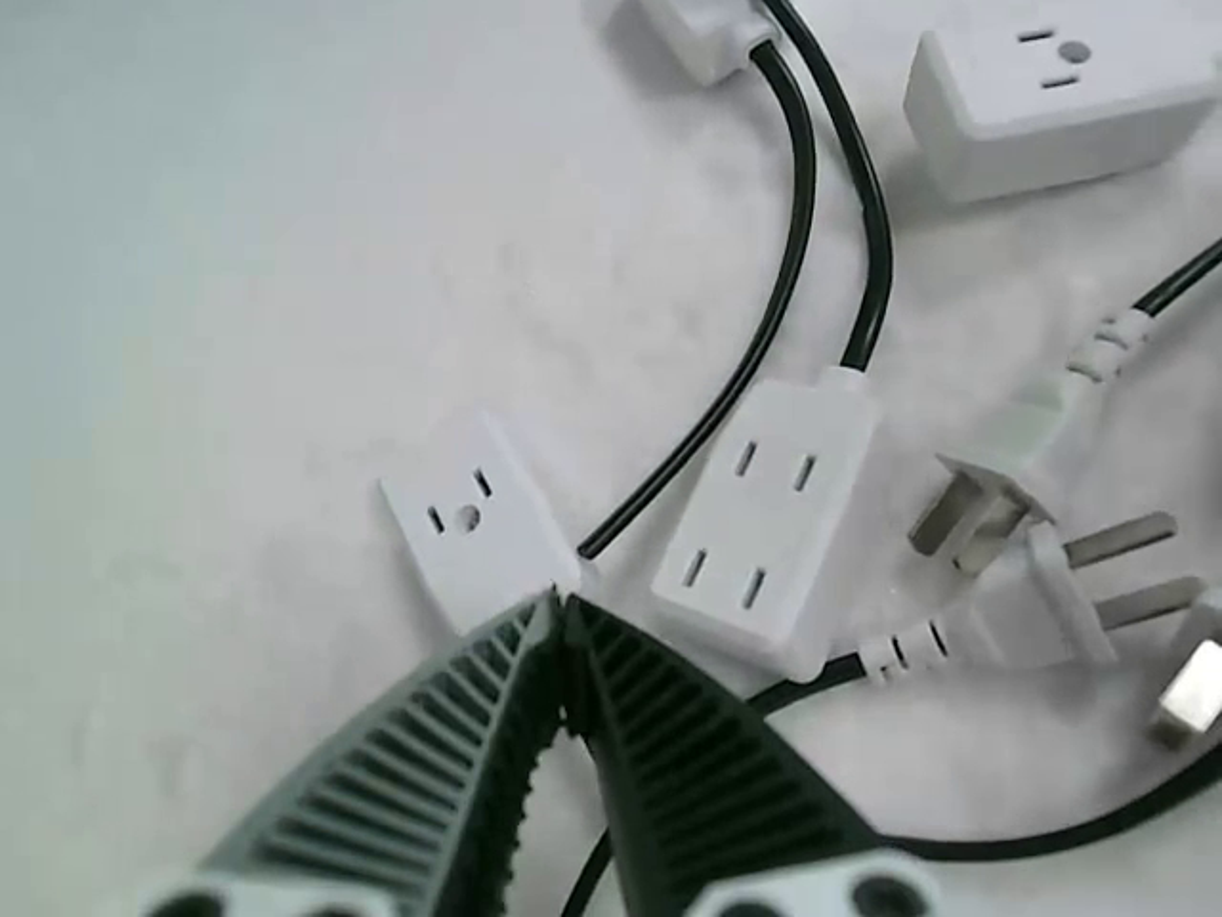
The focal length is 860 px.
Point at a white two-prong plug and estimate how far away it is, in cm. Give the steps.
Location: (1024, 619)
Edges: (1024, 535), (1035, 666)
Apparent size = sqrt((1035 - 1024)**2 + (666 - 535)**2) = 131 px
Real size ~ 2.2 cm
Depth = focal length * real size / apparent size = 860 * 2.2 / 131 = 14.4 cm
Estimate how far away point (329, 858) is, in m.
0.08
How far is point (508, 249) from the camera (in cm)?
22.5
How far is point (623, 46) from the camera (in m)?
0.23
